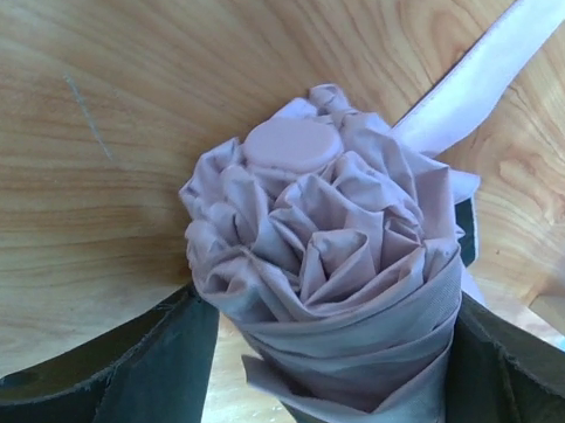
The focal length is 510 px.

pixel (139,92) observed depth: 107 mm
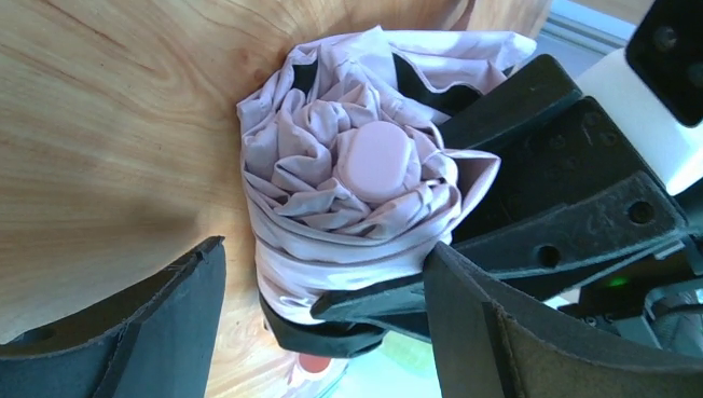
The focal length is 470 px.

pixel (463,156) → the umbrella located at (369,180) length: 42 mm
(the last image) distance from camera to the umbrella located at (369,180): 128 mm
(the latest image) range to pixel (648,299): 239 mm
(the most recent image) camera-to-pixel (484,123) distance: 179 mm
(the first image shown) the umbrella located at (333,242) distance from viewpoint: 105 mm
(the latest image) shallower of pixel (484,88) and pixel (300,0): pixel (300,0)
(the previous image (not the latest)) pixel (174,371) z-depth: 106 mm
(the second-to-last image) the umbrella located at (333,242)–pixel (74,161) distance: 56 mm
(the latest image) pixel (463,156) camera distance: 154 mm
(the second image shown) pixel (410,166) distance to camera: 133 mm
